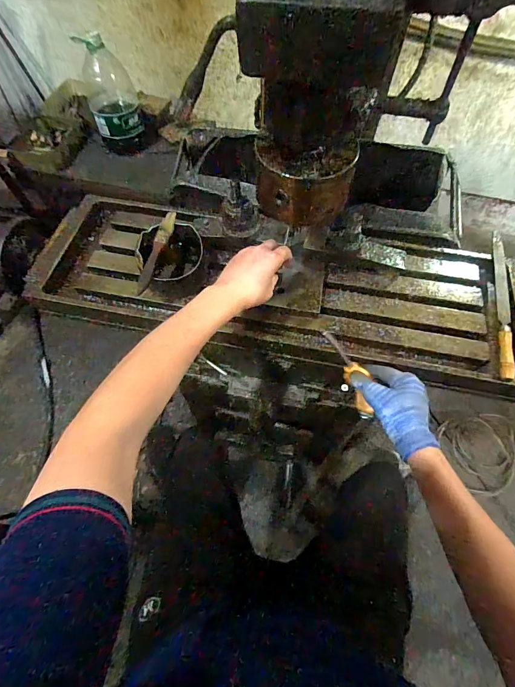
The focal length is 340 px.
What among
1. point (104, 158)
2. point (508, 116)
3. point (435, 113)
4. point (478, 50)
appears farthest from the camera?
point (104, 158)

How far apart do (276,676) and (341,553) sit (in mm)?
193

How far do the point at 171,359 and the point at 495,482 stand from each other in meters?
1.361

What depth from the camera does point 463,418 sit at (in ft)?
4.237

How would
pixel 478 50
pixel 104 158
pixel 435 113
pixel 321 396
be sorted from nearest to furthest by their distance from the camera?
1. pixel 435 113
2. pixel 321 396
3. pixel 478 50
4. pixel 104 158

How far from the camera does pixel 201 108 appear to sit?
1490 mm

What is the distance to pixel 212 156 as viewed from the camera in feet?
2.378

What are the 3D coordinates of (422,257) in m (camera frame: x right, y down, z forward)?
(0.285, -0.149, 0.583)

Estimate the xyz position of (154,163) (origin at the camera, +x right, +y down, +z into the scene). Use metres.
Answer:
(-0.434, -0.760, 1.416)

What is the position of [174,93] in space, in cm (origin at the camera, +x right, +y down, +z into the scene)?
(-38.5, -115.8, 153.9)

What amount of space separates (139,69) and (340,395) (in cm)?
168.0

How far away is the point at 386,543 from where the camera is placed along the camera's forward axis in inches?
23.76

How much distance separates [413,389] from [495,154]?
5.023ft

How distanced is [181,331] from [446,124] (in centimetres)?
160.1

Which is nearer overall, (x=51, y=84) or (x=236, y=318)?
(x=236, y=318)

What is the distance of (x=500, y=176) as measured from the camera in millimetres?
1493

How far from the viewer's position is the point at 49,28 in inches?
60.63

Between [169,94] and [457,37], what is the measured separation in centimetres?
116.9

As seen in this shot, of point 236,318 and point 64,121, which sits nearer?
point 236,318

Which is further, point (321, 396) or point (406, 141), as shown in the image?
point (406, 141)

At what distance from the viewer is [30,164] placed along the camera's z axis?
1346mm

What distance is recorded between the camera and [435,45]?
1.138 m

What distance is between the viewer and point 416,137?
1.428 metres
